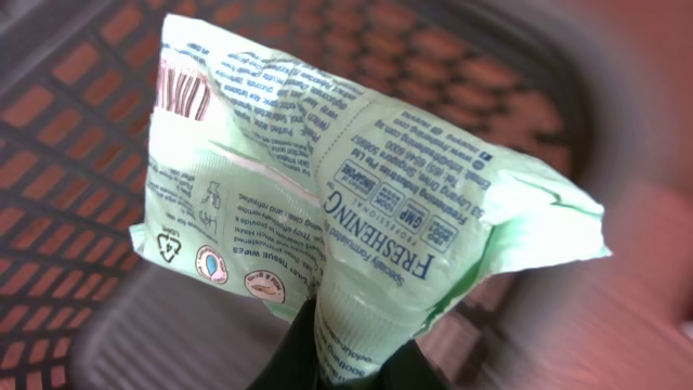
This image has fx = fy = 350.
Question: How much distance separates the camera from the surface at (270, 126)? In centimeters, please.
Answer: 9.6 centimeters

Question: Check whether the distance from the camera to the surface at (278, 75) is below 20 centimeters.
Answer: yes

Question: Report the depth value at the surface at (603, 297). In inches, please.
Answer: 16.3 inches

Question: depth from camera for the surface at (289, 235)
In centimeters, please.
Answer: 10.6 centimeters

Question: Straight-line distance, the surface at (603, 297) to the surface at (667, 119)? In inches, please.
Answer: 8.6 inches

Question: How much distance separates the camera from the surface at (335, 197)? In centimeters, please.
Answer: 7.6 centimeters

